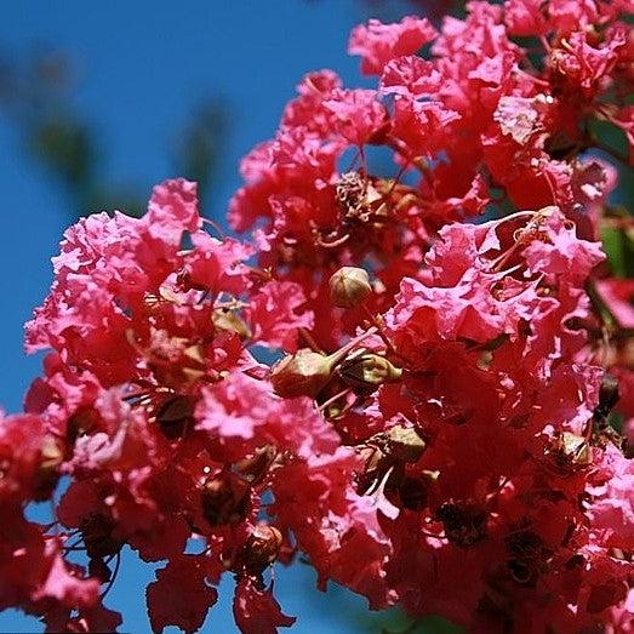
Estimate how far from the lens the spot at [320, 148] is.

16.7 inches

need distance the spot at [461, 283] to the dried seed capsule @ [308, 370]

1.2 inches

the depth at the dried seed capsule @ [308, 370]?

13.8 inches

Do you think the spot at [461, 283] or the spot at [570, 56] is closer to the camera?

the spot at [461, 283]

How far off is the spot at [541, 323] from whoever took this picture?

14.1 inches

